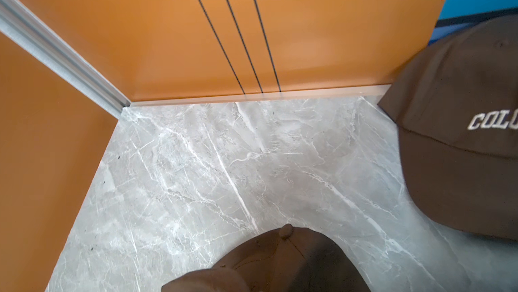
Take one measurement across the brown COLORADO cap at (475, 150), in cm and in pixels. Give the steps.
Physical span ≈ 19.6 cm
Edges: (475, 26), (475, 232)
Span in pixels = 232 − 26 = 206 px
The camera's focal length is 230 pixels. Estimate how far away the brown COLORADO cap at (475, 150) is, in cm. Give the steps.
Distance from the camera = focal length × physical span / span in pixels = 230 × 19.6 / 206 = 21.9 cm
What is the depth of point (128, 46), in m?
0.403
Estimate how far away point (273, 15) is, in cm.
29.6
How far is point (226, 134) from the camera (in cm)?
40.7
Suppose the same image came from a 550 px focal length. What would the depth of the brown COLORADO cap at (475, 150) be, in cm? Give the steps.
Distance from the camera = focal length × physical span / span in pixels = 550 × 19.6 / 206 = 52.3 cm
